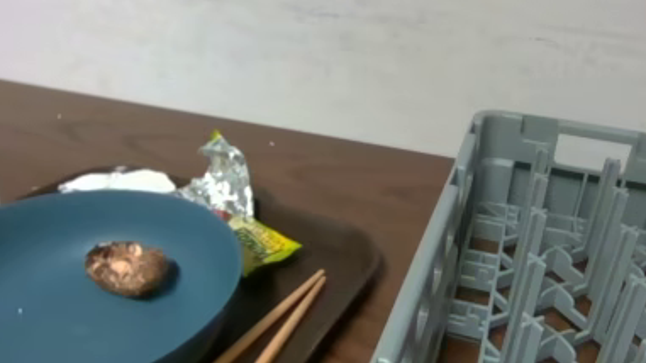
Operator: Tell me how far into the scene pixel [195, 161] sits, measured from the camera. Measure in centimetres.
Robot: 59.0 cm
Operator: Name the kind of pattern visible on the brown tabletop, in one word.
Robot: Woodgrain
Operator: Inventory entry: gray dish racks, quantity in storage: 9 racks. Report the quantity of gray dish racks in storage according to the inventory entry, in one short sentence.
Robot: The inventory entry lists 9 racks in storage.
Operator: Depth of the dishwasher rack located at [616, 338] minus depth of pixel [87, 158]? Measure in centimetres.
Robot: -32.2 cm
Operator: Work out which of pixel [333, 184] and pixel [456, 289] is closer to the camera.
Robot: pixel [456, 289]
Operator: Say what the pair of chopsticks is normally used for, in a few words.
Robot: Picking up and eating food
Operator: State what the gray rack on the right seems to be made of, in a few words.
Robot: Molded plastic
